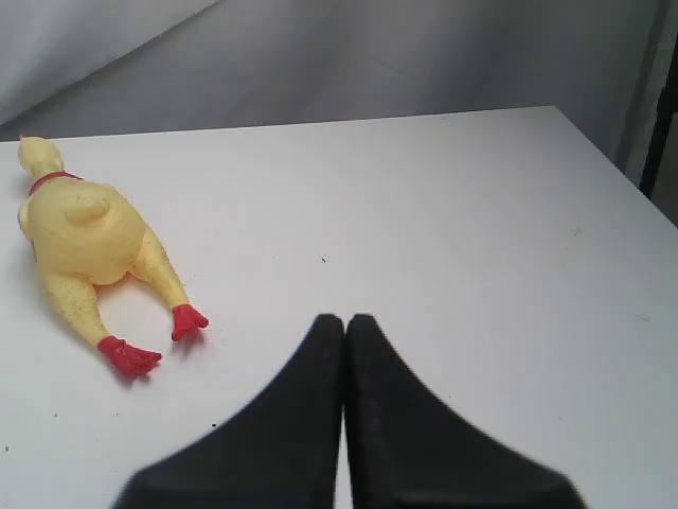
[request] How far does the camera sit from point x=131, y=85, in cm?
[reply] 86.2 centimeters
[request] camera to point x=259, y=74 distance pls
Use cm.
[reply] 86.3 centimeters
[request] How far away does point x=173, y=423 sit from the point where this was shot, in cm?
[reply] 31.6 centimeters
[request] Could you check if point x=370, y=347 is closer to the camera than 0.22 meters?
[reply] yes
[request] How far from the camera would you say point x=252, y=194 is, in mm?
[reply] 537 millimeters
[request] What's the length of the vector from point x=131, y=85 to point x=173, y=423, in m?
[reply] 0.694 meters
